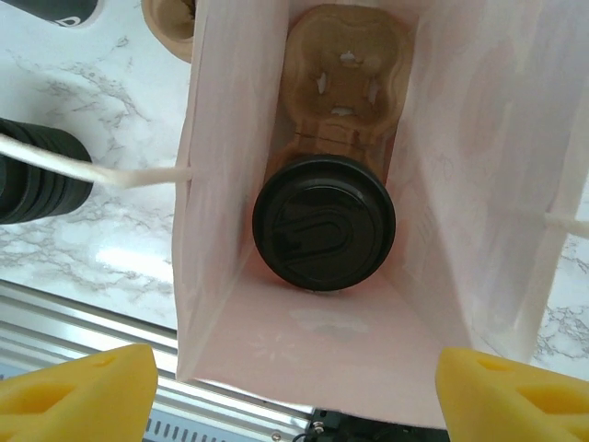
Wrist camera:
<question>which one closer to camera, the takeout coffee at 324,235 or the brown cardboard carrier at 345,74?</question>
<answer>The takeout coffee</answer>
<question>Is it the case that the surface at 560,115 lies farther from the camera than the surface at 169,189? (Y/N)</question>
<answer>N</answer>
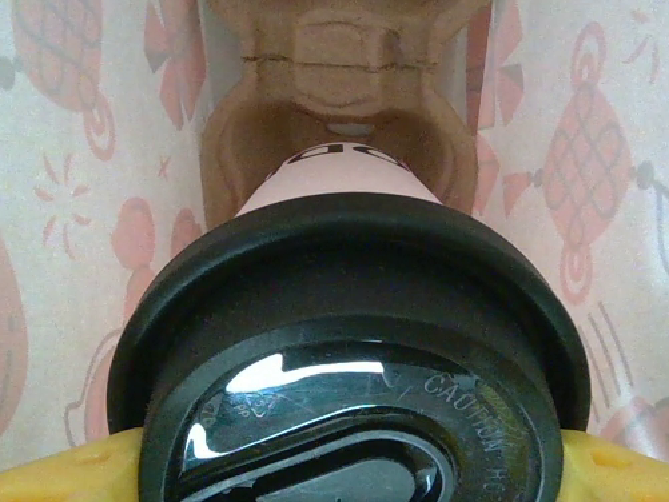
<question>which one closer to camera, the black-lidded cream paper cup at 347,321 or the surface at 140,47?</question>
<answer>The black-lidded cream paper cup at 347,321</answer>
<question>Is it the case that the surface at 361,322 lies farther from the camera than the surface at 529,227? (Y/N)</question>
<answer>N</answer>
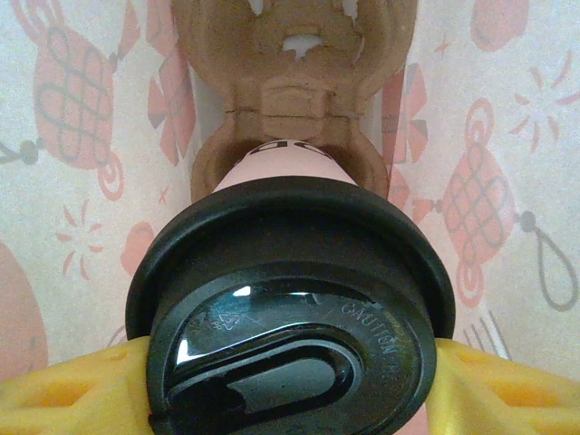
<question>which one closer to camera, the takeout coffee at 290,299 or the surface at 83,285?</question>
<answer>The takeout coffee at 290,299</answer>
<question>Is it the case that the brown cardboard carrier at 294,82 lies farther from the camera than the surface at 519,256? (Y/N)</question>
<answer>Y</answer>
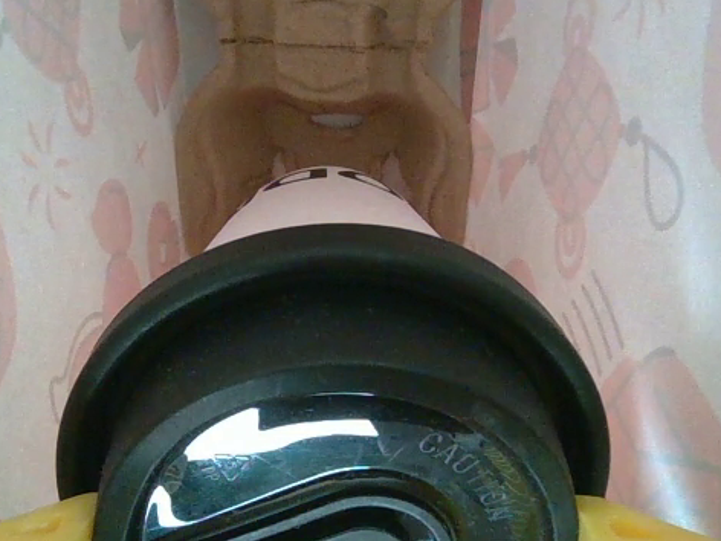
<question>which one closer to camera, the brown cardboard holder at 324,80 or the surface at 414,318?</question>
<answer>The surface at 414,318</answer>
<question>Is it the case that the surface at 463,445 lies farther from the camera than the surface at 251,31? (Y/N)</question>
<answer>N</answer>
